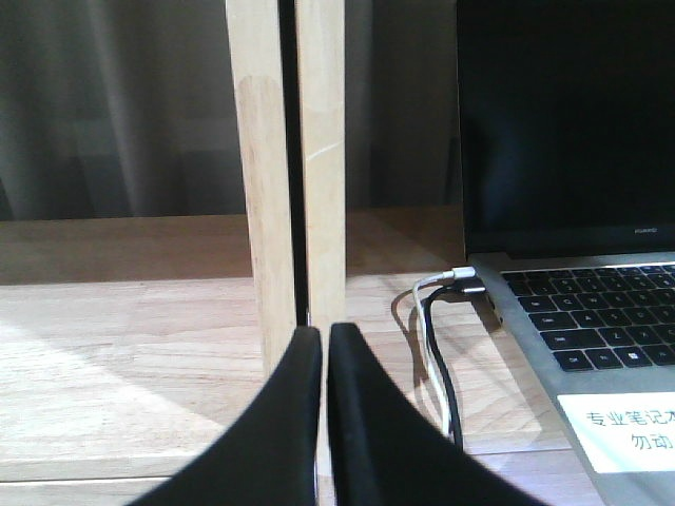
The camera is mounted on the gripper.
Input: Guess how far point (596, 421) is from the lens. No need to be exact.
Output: 29cm
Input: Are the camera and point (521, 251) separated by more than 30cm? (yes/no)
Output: Yes
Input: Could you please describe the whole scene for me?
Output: A laptop with a dark screen sits open on the right, on a pale wooden surface, with a white cable and a black cable at its side. Two light wooden uprights stand near the middle with a dark gap between them, and dark grey material is visible behind. Dark gripper fingers reach in from the bottom of the view.
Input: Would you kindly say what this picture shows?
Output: It shows an open laptop on a light wooden surface beside pale wooden uprights, with dark gripper fingers in the foreground.
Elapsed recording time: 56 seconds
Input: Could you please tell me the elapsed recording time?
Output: 56 seconds
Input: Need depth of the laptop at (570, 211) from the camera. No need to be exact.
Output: 44cm
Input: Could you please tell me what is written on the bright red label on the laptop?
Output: The label is white, not red, with Chinese writing.
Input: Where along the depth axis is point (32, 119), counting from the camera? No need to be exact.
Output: 60cm
